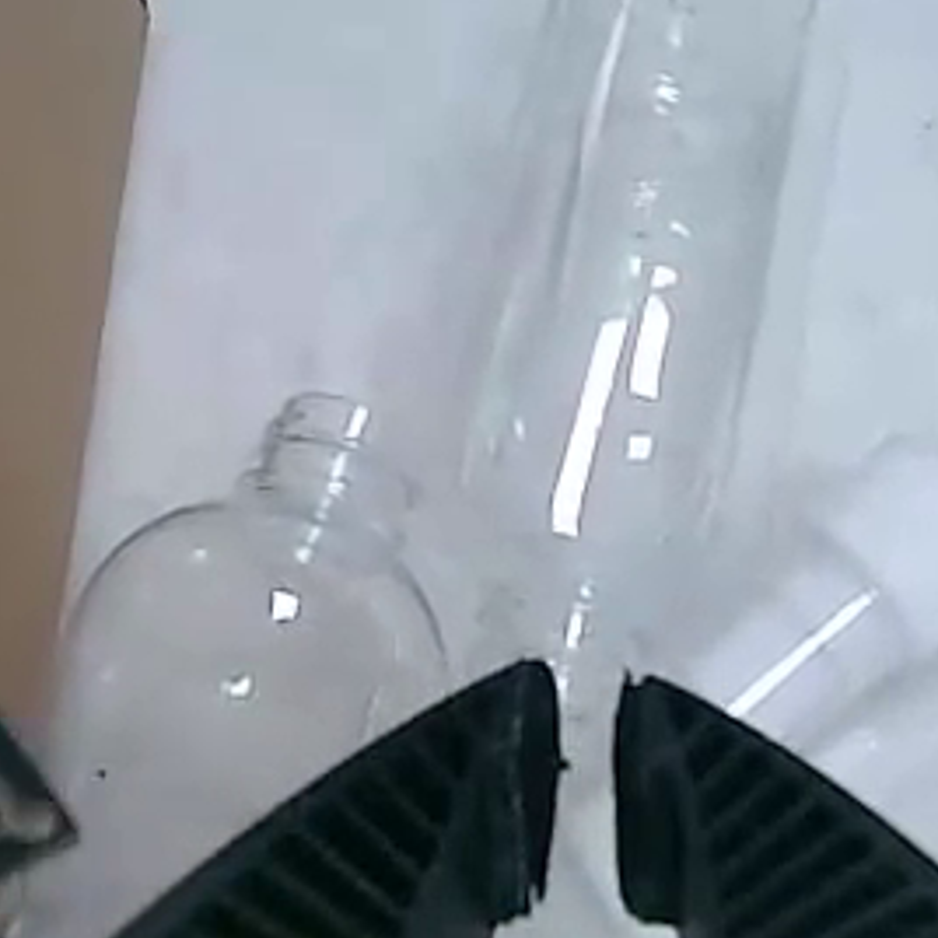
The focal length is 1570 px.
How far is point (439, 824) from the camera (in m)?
0.12
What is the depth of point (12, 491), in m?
0.20
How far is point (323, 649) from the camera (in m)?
0.20
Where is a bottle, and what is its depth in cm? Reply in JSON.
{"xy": [673, 40], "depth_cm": 24.2}
